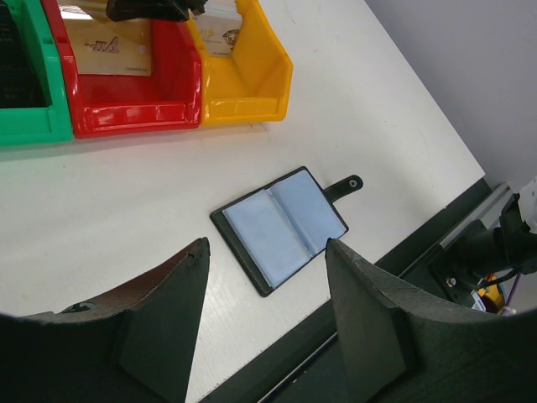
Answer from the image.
Prompt: Which way must the camera pan, left or right, for the tan credit card @ (106, 46) to leave the frame without ever passing the middle?
Response: right

Prompt: With pixel columns counted from the left edge, is the tan credit card @ (106, 46)'s column minus the centre column positive or negative?
Response: negative

